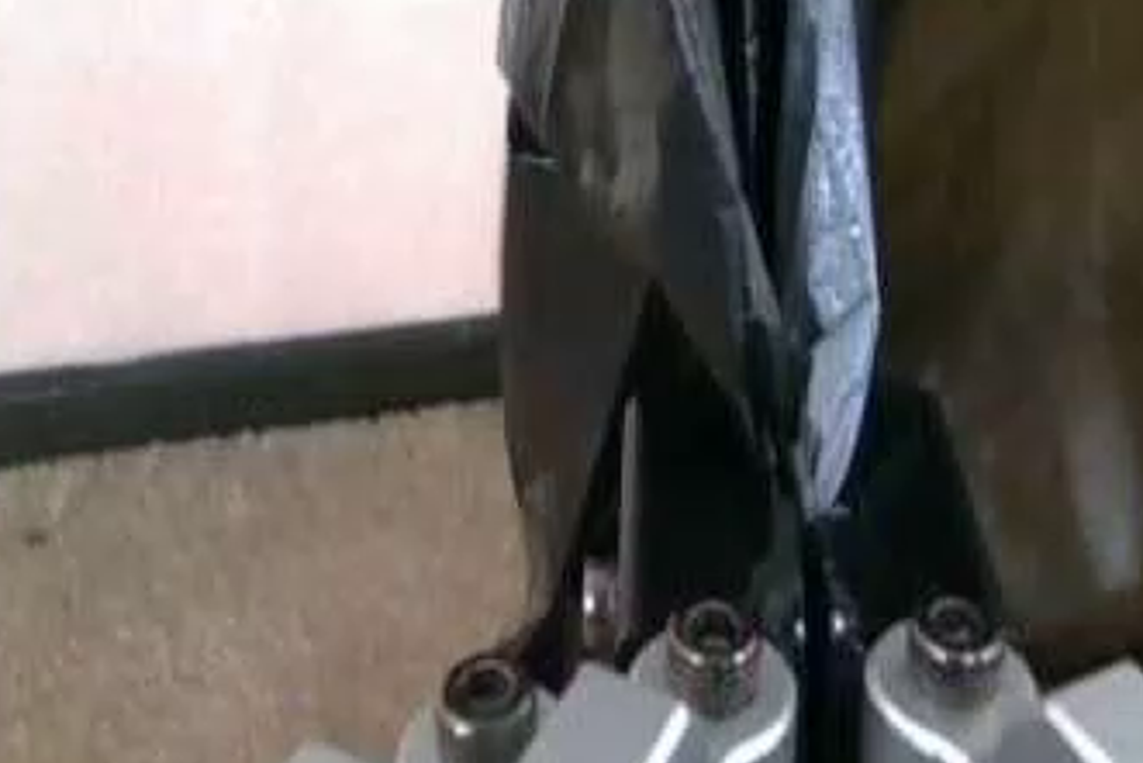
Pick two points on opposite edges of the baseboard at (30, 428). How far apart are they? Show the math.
True size ≈ 3.8 cm
Opposite edges: (22, 375), (35, 461)
Size in pixels = √((35 - 22)² + (461 - 375)²) = 87 px
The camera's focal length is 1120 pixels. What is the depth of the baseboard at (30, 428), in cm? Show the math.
Depth = focal length × true size / size in pixels = 1120 × 3.8 / 87 = 48.9 cm
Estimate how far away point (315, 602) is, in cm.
54.6
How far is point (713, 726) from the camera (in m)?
0.09
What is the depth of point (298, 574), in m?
0.55
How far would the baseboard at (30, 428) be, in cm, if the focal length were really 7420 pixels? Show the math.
Depth = focal length × true size / size in pixels = 7420 × 3.8 / 87 = 324.1 cm
